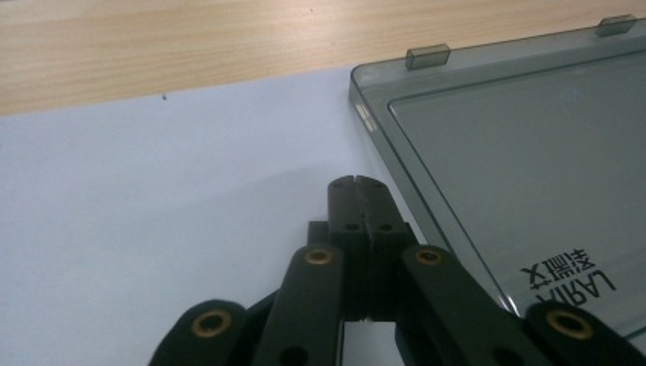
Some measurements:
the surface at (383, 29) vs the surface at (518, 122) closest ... The surface at (518, 122).
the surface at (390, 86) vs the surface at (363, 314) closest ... The surface at (363, 314).
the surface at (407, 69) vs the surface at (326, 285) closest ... The surface at (326, 285).
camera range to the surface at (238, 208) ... 12 centimeters.
